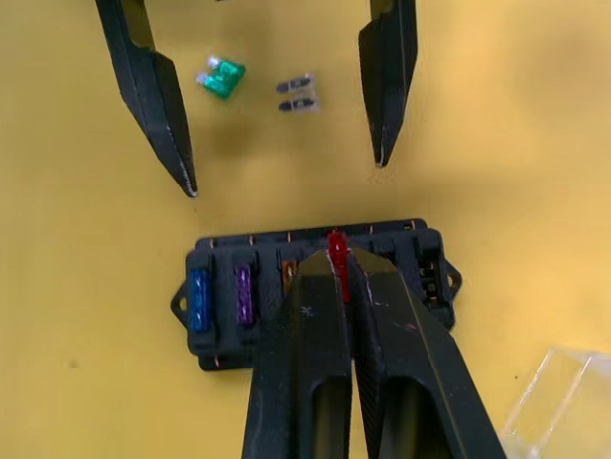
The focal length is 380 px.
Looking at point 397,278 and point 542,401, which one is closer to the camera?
point 397,278

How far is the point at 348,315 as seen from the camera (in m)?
0.08

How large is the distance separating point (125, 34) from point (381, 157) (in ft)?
0.31

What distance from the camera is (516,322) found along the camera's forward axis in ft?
0.49

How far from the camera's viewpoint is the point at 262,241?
6.03 inches

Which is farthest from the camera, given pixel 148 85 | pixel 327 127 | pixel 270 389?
pixel 327 127

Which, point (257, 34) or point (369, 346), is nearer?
point (369, 346)

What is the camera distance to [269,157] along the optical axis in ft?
0.55

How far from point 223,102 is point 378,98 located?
0.253ft

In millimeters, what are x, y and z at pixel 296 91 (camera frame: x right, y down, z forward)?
(-4, -64, 173)

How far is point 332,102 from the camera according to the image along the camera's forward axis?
0.17 metres

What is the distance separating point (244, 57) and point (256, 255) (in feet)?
0.32

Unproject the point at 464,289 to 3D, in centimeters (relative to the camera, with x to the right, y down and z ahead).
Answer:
(6.5, 2.5, 15.1)

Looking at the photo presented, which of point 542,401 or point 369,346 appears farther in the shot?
point 542,401

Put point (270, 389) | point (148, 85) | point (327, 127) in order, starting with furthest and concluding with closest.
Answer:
point (327, 127), point (148, 85), point (270, 389)

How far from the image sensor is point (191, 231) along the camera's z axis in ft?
0.52

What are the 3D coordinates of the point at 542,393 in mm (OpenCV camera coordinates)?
(91, 63, 142)

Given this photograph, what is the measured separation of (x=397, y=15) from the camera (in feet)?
0.40

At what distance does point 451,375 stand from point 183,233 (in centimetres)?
12.4

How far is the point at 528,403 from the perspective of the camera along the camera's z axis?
141 millimetres

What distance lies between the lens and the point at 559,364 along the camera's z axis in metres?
0.14

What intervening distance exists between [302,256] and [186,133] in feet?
0.20
